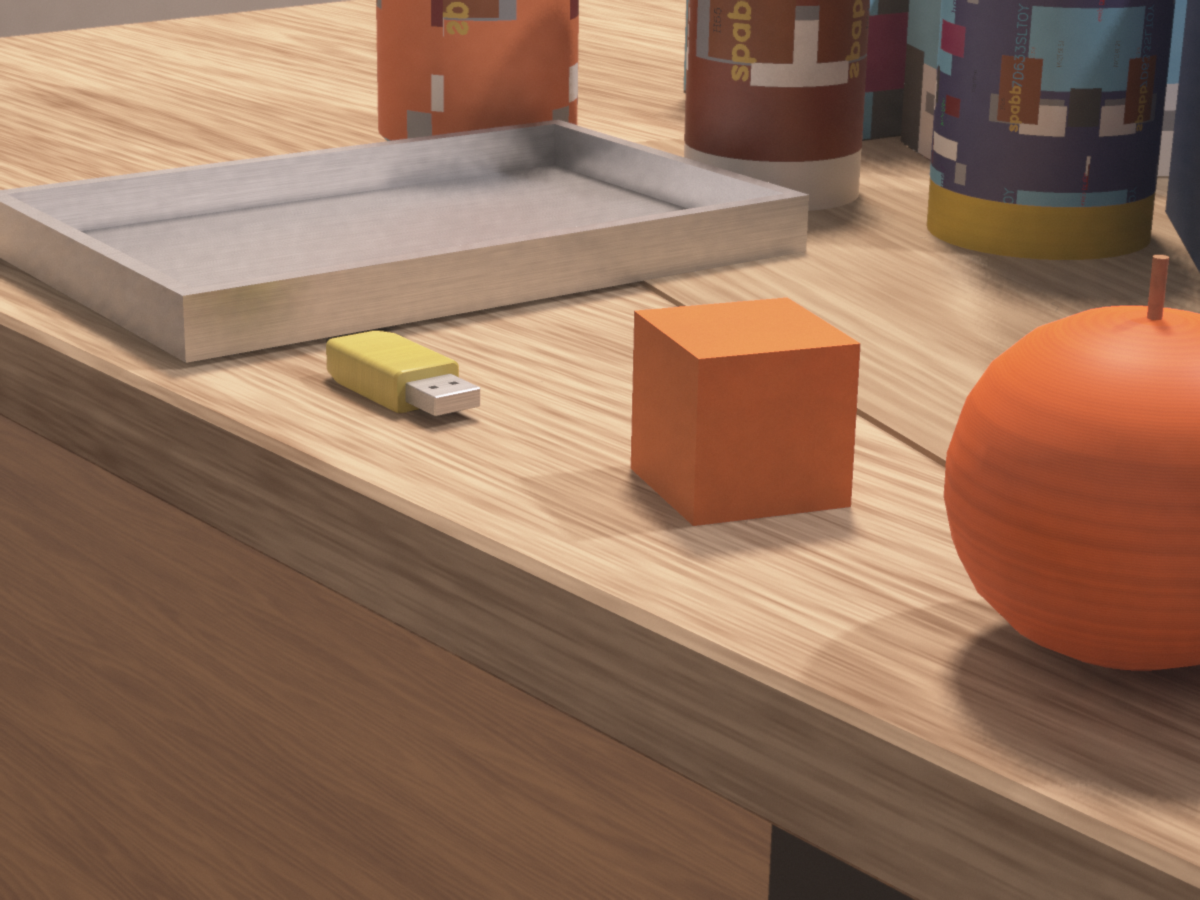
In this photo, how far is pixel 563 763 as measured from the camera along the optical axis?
6.149ft

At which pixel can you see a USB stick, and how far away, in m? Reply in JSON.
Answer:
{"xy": [399, 374], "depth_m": 0.493}

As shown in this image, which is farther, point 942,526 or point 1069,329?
point 942,526

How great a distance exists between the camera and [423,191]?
0.68 meters

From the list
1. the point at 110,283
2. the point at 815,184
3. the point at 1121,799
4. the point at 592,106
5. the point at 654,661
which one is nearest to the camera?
the point at 1121,799

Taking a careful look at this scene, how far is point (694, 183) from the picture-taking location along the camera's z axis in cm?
65.6

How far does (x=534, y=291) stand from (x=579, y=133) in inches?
5.31

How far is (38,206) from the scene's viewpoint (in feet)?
2.02

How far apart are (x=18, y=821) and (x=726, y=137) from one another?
4.142 ft

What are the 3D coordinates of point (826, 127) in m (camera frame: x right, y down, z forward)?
(0.067, -0.095, 0.667)

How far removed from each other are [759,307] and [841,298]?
130 millimetres

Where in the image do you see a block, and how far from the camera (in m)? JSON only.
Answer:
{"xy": [744, 409], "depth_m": 0.432}

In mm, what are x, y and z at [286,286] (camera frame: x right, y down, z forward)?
(-74, -39, 533)

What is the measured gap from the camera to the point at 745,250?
0.61m

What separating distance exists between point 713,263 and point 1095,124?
4.35 inches

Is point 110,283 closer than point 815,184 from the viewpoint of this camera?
Yes

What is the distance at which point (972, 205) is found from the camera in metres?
0.63

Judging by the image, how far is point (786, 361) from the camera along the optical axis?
43.2cm

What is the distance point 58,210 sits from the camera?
618 mm
